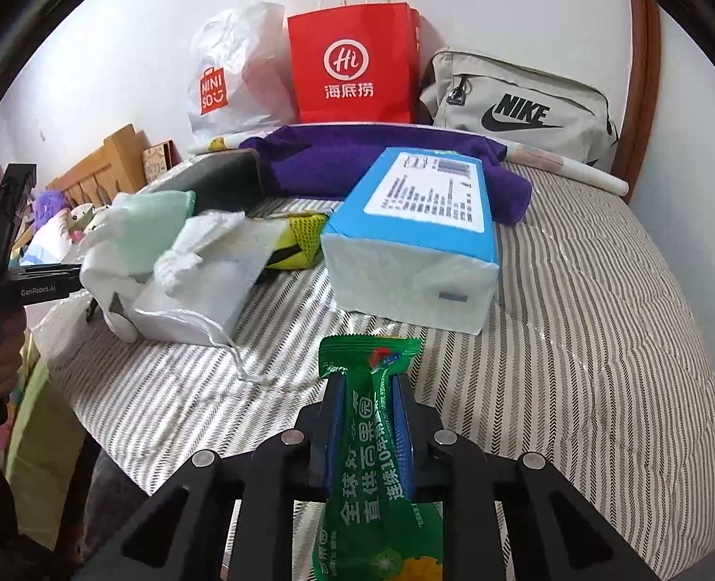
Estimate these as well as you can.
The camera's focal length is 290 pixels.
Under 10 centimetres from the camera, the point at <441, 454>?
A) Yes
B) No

A)

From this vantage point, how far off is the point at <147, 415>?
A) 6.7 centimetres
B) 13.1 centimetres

B)

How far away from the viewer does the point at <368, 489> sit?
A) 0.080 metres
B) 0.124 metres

A)

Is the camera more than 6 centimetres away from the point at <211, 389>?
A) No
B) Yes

B)

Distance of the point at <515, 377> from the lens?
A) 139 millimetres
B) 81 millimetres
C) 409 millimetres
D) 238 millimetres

A)

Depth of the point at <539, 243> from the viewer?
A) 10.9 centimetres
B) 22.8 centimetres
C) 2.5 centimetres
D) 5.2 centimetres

B)

